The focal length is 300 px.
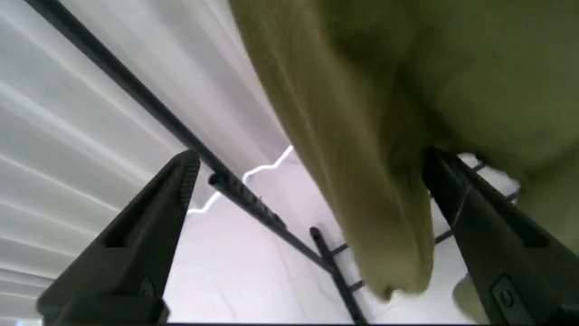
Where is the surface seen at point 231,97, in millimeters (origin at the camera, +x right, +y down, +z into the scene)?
(-212, -259, 1129)

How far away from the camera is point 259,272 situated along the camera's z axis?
119.3cm

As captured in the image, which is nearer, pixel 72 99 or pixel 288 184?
pixel 72 99

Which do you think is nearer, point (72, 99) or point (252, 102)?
point (72, 99)

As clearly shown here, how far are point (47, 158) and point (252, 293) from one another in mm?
894

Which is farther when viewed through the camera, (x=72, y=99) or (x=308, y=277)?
(x=308, y=277)

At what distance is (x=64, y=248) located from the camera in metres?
1.311

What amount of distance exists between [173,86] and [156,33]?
0.187m

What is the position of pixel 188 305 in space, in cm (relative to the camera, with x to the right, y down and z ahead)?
(-41.1, 59.3, 123.3)

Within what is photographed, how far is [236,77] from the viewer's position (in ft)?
3.555

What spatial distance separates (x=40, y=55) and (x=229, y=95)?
56.0 centimetres

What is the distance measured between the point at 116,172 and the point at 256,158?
59.2 cm

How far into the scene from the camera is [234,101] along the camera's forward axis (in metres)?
1.146

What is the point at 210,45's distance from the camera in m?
0.968

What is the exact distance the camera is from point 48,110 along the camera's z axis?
920 mm

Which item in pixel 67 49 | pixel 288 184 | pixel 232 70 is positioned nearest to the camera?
pixel 67 49

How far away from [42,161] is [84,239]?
465 millimetres

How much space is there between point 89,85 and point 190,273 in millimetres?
858

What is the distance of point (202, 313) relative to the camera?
47.04 inches

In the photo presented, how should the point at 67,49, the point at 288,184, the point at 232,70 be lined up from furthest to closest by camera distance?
the point at 288,184 > the point at 232,70 > the point at 67,49

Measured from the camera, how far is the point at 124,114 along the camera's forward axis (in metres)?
1.004

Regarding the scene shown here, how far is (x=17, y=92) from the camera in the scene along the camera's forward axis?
855mm

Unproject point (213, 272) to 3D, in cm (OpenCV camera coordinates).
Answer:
(-31.3, 46.5, 127.2)
